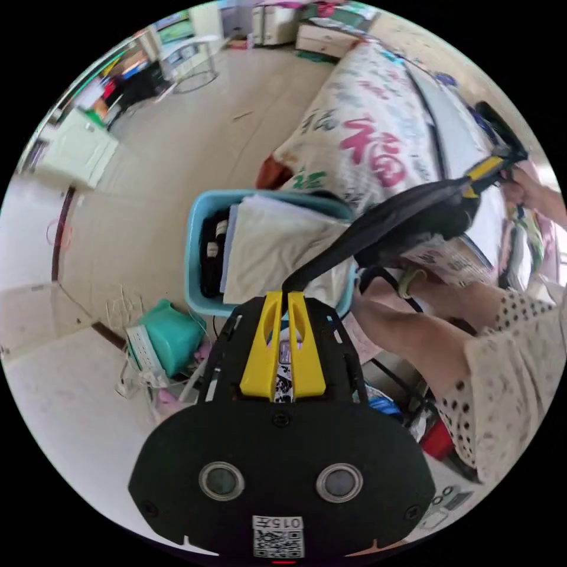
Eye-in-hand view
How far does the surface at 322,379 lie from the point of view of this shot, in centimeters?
about 6.4 cm

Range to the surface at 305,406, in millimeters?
about 49 mm

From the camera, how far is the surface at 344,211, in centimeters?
about 27.8 cm

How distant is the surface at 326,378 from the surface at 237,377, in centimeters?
about 3.9 cm

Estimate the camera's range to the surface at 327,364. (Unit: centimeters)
about 7.0 cm

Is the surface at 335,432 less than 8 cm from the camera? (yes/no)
yes

